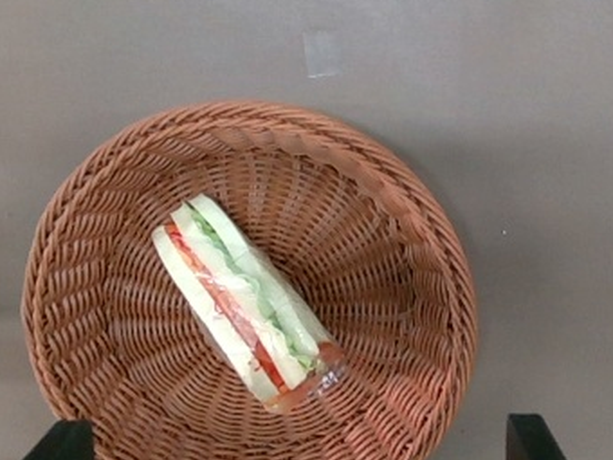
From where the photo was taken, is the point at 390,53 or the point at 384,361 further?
the point at 384,361

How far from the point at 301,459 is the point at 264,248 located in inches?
6.20

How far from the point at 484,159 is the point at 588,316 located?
0.452ft

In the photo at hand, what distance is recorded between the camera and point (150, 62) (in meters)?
0.483

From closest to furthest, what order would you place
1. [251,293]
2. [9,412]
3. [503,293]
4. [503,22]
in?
1. [251,293]
2. [503,22]
3. [503,293]
4. [9,412]

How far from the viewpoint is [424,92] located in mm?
469

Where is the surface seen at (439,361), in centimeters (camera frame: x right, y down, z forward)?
(8.8, 8.6, 46.7)

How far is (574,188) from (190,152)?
0.265 meters

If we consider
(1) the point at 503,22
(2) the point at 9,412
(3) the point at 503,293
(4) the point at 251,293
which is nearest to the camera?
(4) the point at 251,293

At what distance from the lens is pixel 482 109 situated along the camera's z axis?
1.536 feet

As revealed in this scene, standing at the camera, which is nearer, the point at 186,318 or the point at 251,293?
the point at 251,293

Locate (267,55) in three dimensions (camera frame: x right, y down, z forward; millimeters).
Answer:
(-26, -120, 474)

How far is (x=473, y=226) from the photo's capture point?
0.488 meters

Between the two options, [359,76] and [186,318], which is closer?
[359,76]

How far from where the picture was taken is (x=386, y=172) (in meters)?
0.429

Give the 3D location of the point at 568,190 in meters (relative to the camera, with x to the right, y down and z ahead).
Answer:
(0.183, -0.028, 0.476)

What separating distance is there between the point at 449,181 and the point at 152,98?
0.707 feet

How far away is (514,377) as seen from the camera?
51.3 cm

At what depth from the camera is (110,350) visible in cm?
52.4

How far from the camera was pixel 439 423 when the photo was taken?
467 millimetres

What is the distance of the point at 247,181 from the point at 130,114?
97 millimetres

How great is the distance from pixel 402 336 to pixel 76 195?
23.9 centimetres

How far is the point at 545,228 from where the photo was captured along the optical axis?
48.4 cm
